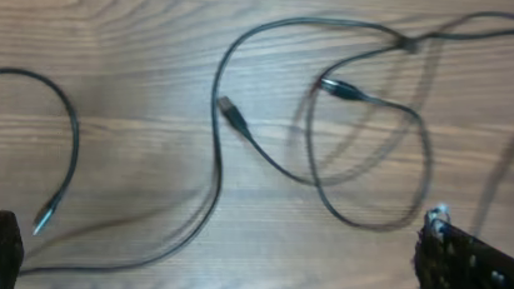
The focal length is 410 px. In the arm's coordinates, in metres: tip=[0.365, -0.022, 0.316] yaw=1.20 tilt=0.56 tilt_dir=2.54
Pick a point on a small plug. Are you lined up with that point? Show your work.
Small plug: pixel (230, 111)
Going straight down, the gripper lands at: (175, 152)
Error right in the image ≈ 0.056 m
Error up in the image ≈ 0.042 m
Image right, in the arm's axes = (cos(yaw), sin(yaw)) = (cos(1.20), sin(1.20)) = (0.362, 0.932)
Image up, in the arm's axes = (-sin(yaw), cos(yaw)) = (-0.932, 0.362)
Move = error right × image right + error up × image up = 0.056 × (0.362, 0.932) + 0.042 × (-0.932, 0.362) = (-0.019, 0.067) m
Target = tip + move = (0.365, -0.022) + (-0.019, 0.067) = (0.346, 0.045) m
Distance to move = √((-0.019)² + 0.067²) = 0.070 m
Lined up (within 0.02 m)? 0.070 ≥ 0.02, so no
